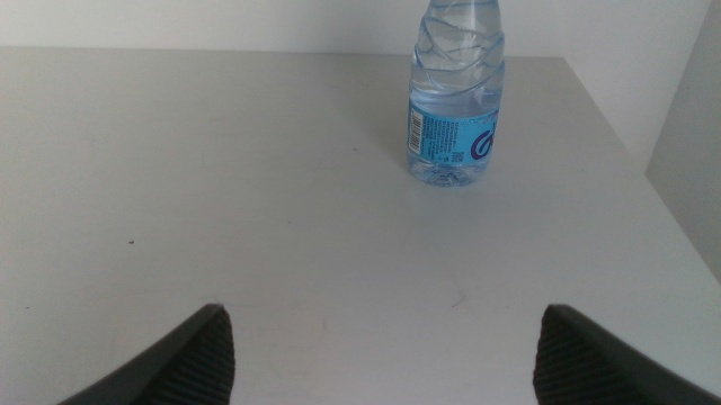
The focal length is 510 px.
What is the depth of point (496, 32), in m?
0.331
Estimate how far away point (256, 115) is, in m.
0.492
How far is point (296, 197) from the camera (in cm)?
38.8
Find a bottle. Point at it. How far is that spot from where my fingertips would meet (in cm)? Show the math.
Where the fingertips would meet: at (388, 337), depth ~ 11.9 cm
Bottle: at (459, 68), depth ~ 33.3 cm
Ahead = object depth - fingertip depth = 33.3 - 11.9 = 21.4 cm
Right of the fingertips ~ 5.8 cm
Down from the fingertips ~ -11.9 cm
Distance = sqrt(ahead**2 + right**2 + down**2) = sqrt(21.4**2 + 5.8**2 + (-11.9)**2) = 25.2 cm
